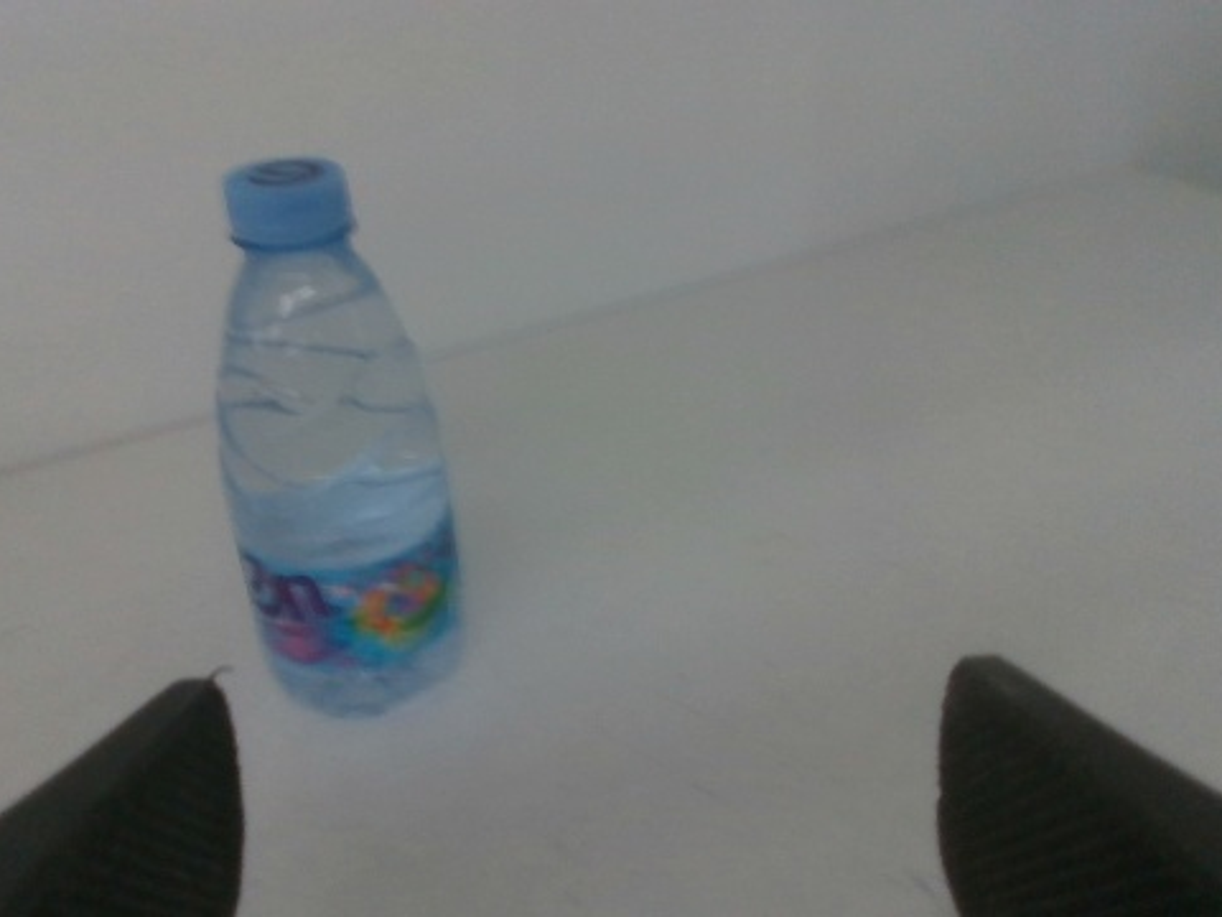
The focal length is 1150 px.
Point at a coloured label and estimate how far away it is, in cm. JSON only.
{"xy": [360, 607], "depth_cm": 33.2}
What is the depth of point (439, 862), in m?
0.31
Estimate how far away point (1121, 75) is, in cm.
70.5
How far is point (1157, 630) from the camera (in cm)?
37.4
